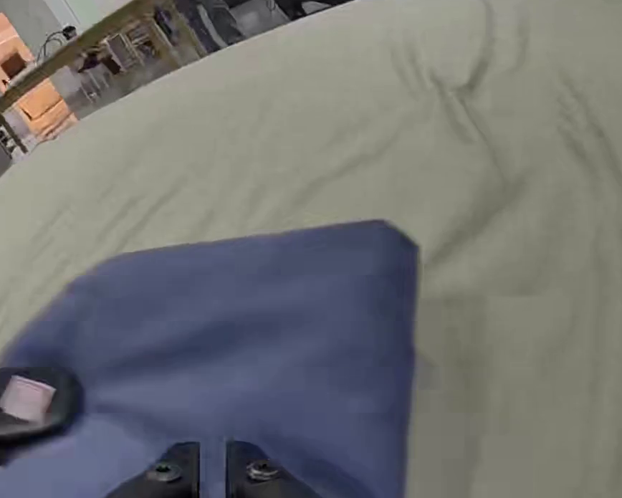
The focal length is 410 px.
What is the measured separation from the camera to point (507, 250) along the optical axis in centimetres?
18.5

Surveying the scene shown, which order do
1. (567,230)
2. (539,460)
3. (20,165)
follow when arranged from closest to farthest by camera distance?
1. (539,460)
2. (567,230)
3. (20,165)

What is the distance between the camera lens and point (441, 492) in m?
0.117

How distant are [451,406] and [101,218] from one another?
383 mm

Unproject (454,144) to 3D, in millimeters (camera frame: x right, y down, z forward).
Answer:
(100, -71, 268)

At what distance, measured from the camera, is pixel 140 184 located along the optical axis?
42.2 centimetres

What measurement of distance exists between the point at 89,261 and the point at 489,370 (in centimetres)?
32.4

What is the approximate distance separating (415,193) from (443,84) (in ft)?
0.550

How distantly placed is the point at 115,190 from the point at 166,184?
0.323ft

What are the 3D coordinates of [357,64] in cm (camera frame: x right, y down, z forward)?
(6.4, -22.1, 46.6)

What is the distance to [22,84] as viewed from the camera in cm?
160.8

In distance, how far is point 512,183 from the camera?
0.220 meters

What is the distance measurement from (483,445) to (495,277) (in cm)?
7.7

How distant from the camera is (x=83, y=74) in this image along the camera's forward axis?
5.422m

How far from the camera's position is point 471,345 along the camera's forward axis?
0.155m

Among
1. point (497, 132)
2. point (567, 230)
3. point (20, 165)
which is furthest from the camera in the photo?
point (20, 165)

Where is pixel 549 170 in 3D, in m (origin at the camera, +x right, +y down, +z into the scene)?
(0.144, -0.047, 0.219)

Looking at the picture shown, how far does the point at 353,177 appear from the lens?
0.277 metres

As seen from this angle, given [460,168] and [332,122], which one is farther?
[332,122]

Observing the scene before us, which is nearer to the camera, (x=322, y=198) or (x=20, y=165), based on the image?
(x=322, y=198)

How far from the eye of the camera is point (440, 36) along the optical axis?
45.4 cm

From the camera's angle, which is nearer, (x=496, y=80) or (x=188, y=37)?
(x=496, y=80)

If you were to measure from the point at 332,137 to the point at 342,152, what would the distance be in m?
0.031
